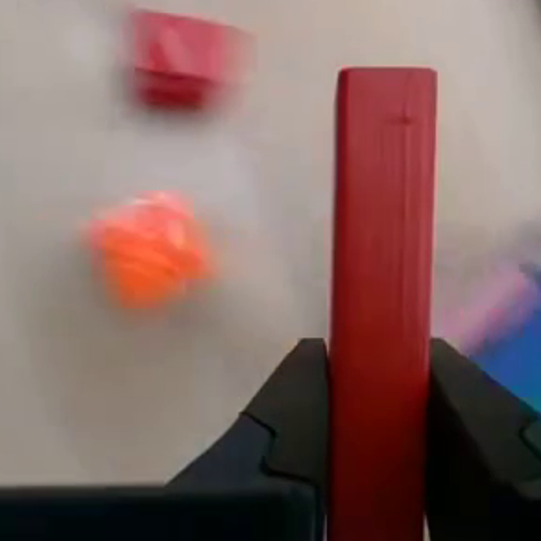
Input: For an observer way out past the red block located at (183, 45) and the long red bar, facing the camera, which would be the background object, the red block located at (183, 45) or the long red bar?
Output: the long red bar
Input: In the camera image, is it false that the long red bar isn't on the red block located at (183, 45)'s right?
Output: yes
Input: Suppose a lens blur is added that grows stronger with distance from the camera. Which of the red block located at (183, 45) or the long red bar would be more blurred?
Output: the red block
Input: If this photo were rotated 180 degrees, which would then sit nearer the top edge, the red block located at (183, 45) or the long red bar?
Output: the long red bar
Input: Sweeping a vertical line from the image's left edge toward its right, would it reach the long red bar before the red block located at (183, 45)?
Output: no
